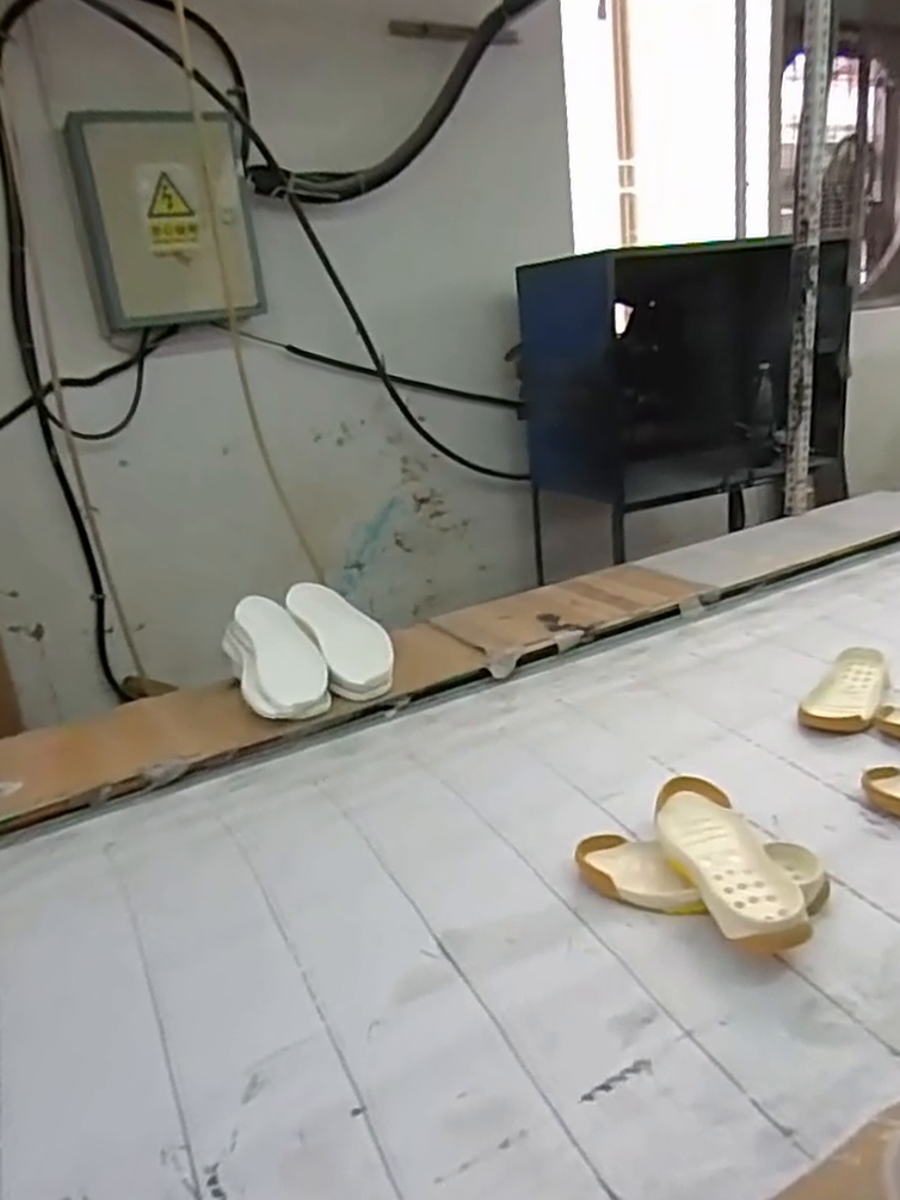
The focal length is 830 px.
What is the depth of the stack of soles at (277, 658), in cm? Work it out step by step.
Opposite edges: (247, 596), (300, 720)
Physical size ≈ 21.4 cm
Apparent size = √((300 - 247)² + (720 - 596)²) = 135 px
Depth = focal length · physical size / apparent size = 830 · 21.4 / 135 = 131.6 cm
